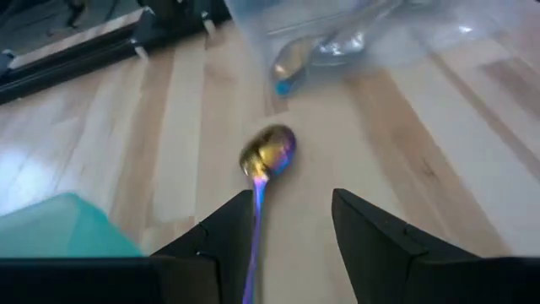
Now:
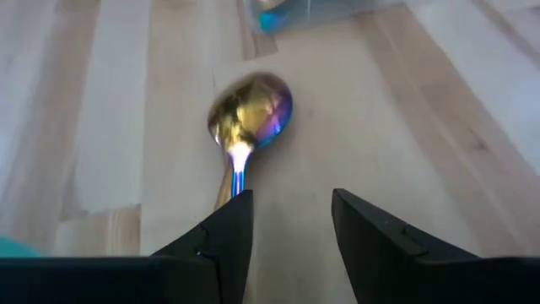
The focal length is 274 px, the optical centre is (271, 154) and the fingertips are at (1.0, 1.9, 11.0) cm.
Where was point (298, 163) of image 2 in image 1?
[301, 190]
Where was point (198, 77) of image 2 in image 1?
[233, 130]
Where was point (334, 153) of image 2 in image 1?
[326, 182]
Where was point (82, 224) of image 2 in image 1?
[158, 230]
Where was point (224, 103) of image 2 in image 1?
[252, 146]
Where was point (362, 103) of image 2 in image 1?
[347, 145]
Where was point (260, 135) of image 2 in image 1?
[274, 168]
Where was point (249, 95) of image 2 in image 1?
[269, 139]
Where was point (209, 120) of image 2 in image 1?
[240, 159]
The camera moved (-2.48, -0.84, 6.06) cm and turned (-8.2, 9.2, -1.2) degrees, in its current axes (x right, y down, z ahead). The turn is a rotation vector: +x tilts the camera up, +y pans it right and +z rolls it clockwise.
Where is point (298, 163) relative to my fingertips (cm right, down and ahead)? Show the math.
Same point in image 1: (301, 190)
Lens distortion: small
With the camera's turn undone = (301, 190) rotated by (8.2, -9.2, 1.2) degrees = (256, 151)
Parallax in x = 256 - 298 = -42 px
Pixels from centre = 256 - 271 = -15 px
Depth = (focal length * move right - pixels from centre * move ahead) / parallax = (274 * (-2.48) - (-15) * 6.06) / (-42) = (-679.52 - (-90.9)) / (-42) = -588.62 / (-42) = 14.0 cm
Right of the camera = (x - centre x) * depth / focal length = (298 - 271) * 14.0 / 274 = 1.4 cm
Down from the camera = (y - centre y) * depth / focal length = (163 - 154) * 14.0 / 274 = 0.5 cm
Offset = (right, down, depth) - fingertips = (1.4, 0.5, 14.0) - (1.0, 1.9, 11.0) = (0.4, -1.4, 3.0) cm
Would the fingertips close on that exact spot? no
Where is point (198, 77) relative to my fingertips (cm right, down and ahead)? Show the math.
Same point in image 1: (233, 130)
Lens distortion: small, but the parallax is too slight for a reliable depth
Estimated depth ~ 17.2 cm
Right of the camera = (x - centre x) * depth / focal length = (198 - 271) * 17.2 / 274 = -4.6 cm
Down from the camera = (y - centre y) * depth / focal length = (77 - 154) * 17.2 / 274 = -4.8 cm
Offset = (right, down, depth) - fingertips = (-4.6, -4.8, 17.2) - (1.0, 1.9, 11.0) = (-5.6, -6.7, 6.2) cm
Would the fingertips close on that exact spot? no
